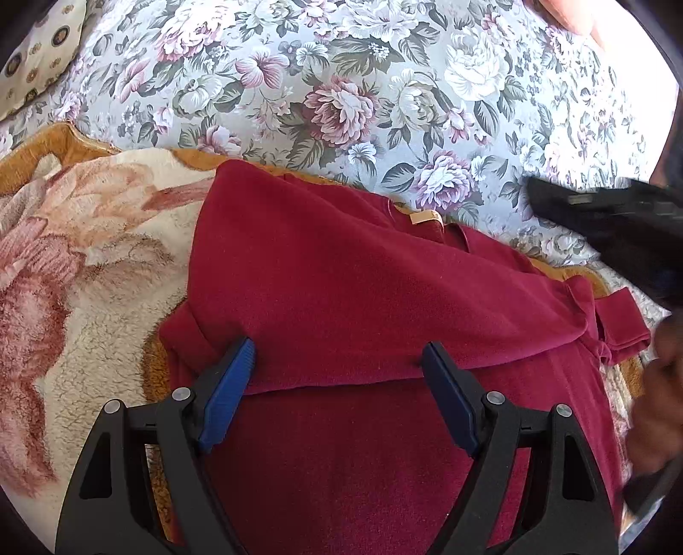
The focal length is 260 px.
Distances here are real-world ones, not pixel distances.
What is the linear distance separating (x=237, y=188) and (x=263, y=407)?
0.130 meters

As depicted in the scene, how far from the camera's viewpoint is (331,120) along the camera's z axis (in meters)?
0.254

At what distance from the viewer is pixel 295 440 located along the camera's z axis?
0.303ft

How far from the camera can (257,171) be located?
165 mm

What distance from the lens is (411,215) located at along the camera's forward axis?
10.85 inches

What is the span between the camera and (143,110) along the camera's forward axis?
218mm

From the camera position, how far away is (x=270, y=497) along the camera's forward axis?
73 mm

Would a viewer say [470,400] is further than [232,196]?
No

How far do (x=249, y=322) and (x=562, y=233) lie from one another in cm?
48.3

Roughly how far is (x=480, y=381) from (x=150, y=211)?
26.2 centimetres

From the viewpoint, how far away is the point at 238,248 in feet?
0.434

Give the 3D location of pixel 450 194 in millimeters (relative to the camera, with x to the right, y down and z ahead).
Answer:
(143, -109, 301)

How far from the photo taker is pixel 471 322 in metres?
0.144

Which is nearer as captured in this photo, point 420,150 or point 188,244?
point 188,244

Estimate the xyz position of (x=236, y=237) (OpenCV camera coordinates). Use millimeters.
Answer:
(-56, -23, 137)

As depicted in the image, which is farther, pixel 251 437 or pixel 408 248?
pixel 408 248

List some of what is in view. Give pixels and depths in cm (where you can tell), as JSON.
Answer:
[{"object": "sleeve", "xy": [619, 325]}, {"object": "dark red shirt", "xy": [363, 299], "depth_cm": 13.4}, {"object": "cream floral blanket", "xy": [86, 278]}, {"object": "tan neck label", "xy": [423, 219], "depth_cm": 26.4}]

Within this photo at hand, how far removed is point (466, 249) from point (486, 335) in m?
0.140
